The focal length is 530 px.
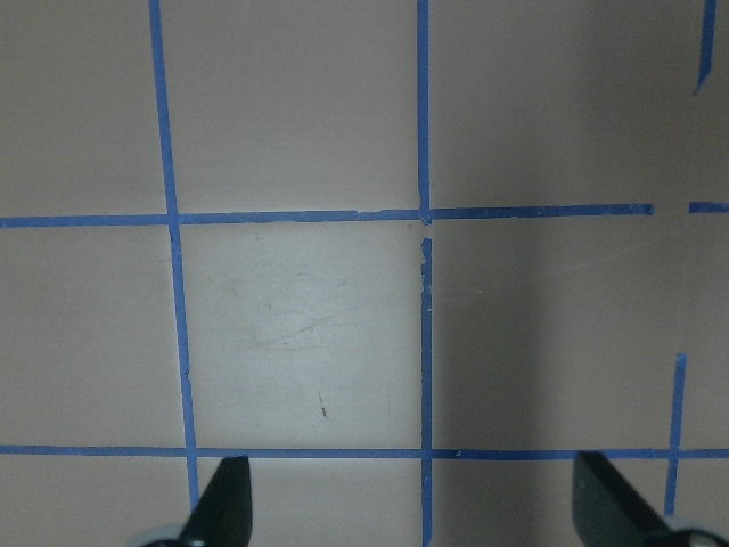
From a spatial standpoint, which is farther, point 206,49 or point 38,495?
point 38,495

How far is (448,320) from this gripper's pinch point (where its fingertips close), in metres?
0.35

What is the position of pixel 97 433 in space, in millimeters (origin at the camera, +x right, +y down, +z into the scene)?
(-280, 164, 547)

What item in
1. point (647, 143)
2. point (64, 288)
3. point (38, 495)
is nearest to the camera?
point (647, 143)

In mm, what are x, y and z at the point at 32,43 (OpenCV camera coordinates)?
(-308, -213, 483)

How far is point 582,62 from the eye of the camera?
45.8cm

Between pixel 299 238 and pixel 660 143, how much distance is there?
1.099ft

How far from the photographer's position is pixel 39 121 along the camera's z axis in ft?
1.62

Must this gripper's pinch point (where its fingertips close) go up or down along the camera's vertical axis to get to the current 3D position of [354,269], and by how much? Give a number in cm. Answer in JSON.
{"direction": "up", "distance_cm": 6.3}

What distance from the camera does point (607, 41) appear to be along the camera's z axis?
45.4 cm

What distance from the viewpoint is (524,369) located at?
0.51 metres

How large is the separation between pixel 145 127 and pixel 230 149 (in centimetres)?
8.2

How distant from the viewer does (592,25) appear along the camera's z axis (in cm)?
45.3

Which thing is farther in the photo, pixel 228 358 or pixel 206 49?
pixel 228 358

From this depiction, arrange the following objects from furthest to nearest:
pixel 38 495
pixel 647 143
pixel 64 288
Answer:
pixel 38 495
pixel 64 288
pixel 647 143

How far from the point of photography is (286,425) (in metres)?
0.53

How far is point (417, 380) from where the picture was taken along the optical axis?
0.52 metres

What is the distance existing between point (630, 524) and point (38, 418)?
59.8cm

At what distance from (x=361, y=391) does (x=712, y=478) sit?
355 mm

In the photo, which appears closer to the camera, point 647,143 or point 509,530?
point 647,143

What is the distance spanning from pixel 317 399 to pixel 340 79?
1.002ft

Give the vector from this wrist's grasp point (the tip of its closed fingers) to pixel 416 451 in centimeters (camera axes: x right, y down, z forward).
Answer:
(3.7, 11.9, 37.0)

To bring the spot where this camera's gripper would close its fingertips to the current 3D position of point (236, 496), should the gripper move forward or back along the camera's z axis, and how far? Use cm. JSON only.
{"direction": "back", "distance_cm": 2.9}

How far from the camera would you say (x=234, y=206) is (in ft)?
1.64

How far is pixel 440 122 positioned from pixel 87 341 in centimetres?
40.6

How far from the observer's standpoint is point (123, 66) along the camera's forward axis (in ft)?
1.58

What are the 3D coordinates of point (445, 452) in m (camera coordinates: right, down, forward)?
(0.078, 0.177, 0.528)
